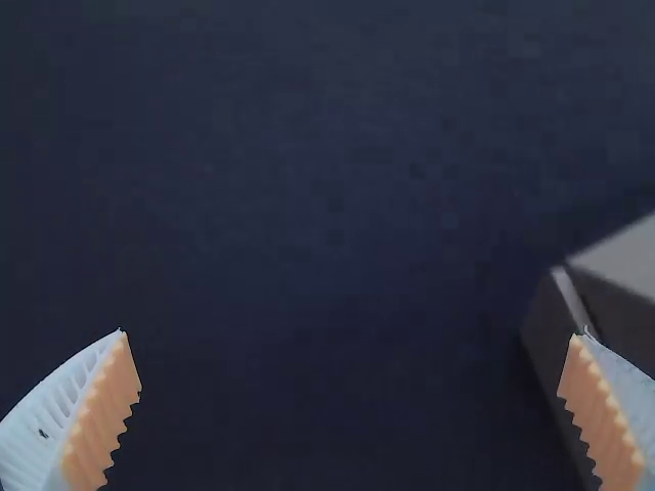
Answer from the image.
I need to know which is nearer the camera, the point at (x=430, y=395) or the point at (x=27, y=205). The point at (x=430, y=395)
How far are the point at (x=536, y=141) and the point at (x=292, y=181) from each other, in inches? 5.9 inches
The point at (x=133, y=35) or the point at (x=536, y=141): which one is farther away from the camera? The point at (x=133, y=35)
Camera-to-point at (x=292, y=181) range, in inches? 13.0 inches
What depth would a depth sensor at the camera report for the point at (x=139, y=276), in inches? 12.6 inches
For the log: distance between the point at (x=411, y=68) and the point at (x=27, y=205), in inches? 11.5 inches
Distance of the point at (x=411, y=68) from the lens, in inches? 13.7 inches
